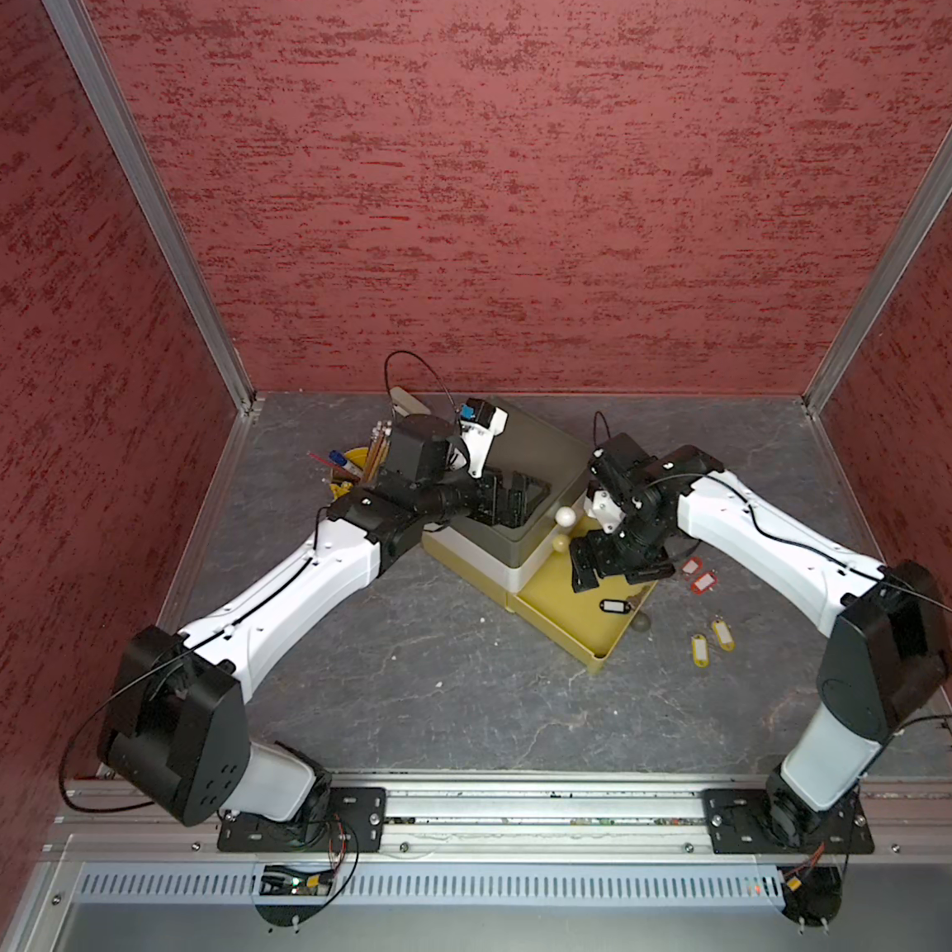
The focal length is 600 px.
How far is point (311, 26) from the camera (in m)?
0.760
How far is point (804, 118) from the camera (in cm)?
85.0
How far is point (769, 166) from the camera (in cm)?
90.2
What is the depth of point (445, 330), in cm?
114.4
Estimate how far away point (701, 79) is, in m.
0.810
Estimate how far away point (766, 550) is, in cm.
53.1
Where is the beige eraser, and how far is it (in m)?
(400, 400), 1.184 m
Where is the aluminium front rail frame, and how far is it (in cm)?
(449, 840), 74.4 cm
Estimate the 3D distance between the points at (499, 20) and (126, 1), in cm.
46.6
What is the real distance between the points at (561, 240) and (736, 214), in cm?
28.2
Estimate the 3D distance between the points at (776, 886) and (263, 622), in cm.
69.2
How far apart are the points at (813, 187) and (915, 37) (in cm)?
20.5
